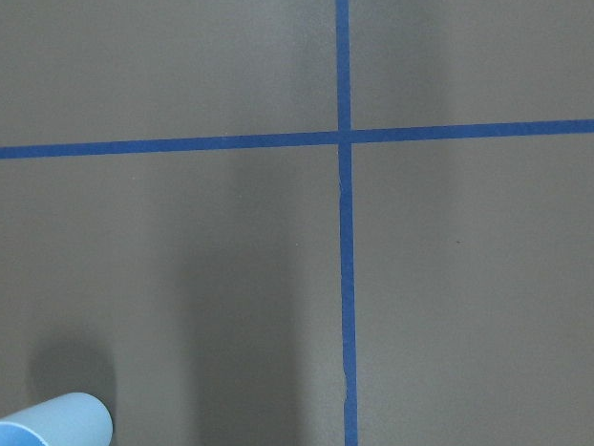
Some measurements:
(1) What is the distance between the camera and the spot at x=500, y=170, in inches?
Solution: about 12.9 inches
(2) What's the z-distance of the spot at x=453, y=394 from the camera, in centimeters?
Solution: about 33.4 centimeters
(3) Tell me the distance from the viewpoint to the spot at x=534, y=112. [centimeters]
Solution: about 32.5 centimeters
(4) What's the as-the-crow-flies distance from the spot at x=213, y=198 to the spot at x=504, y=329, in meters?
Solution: about 0.243 meters
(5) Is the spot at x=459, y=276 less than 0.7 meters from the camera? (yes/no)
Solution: yes
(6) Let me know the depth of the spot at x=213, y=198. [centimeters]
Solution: about 34.8 centimeters
